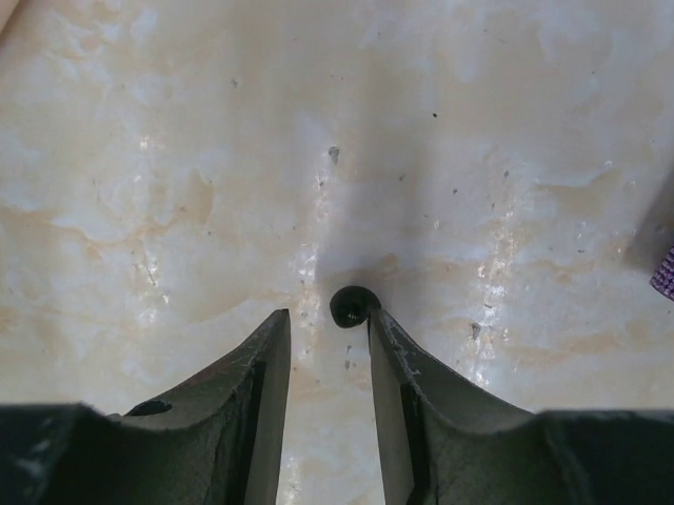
### Need to know if point (532, 224) is further from the camera than point (129, 449).
yes

### In terms of distance from the camera, does point (658, 399) exceed point (392, 347)?
yes

### How much distance separates the camera from point (404, 21) (m)?
0.151

### How far back from the lens is point (55, 74) (m)?
0.175

### camera to point (229, 349) distance pls
[m]
0.192

